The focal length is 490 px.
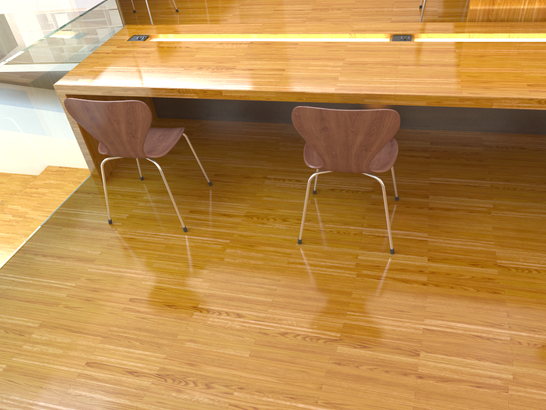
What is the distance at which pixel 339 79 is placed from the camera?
81.7 inches

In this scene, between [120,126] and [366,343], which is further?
[120,126]

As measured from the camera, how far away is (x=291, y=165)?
8.77ft

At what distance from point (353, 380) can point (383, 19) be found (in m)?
2.38

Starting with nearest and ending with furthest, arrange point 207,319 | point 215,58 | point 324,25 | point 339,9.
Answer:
1. point 207,319
2. point 215,58
3. point 324,25
4. point 339,9

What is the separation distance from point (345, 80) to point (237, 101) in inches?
42.5

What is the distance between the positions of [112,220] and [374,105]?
5.15ft

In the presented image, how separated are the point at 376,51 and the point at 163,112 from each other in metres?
1.53

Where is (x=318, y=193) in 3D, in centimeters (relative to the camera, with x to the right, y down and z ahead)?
(23, -6, 246)

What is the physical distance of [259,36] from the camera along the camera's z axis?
257 centimetres

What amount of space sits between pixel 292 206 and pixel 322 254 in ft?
1.18

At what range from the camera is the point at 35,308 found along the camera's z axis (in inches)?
81.4

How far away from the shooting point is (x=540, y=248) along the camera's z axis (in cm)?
204

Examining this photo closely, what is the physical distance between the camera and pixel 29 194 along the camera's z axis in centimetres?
238

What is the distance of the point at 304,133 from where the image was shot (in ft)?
6.02

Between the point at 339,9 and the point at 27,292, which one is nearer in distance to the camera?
the point at 27,292

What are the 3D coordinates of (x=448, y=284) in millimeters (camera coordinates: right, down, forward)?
(700, 320, 1943)

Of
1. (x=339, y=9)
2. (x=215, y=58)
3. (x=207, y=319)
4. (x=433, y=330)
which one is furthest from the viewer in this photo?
(x=339, y=9)

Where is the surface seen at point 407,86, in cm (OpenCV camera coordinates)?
(55, -48, 197)

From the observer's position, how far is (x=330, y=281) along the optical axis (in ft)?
6.62

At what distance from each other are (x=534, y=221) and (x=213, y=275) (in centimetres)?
144

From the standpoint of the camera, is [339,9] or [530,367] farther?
[339,9]

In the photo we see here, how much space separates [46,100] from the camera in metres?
2.41
